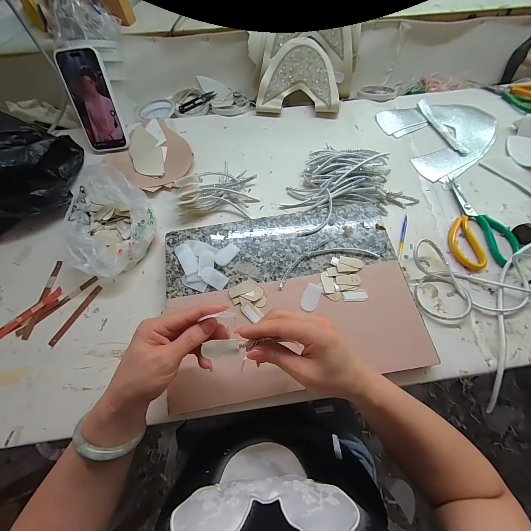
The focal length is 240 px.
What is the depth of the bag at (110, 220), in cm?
40.5
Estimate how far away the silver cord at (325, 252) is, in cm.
38.6
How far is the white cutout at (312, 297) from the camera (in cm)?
36.2
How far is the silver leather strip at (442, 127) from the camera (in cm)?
52.1
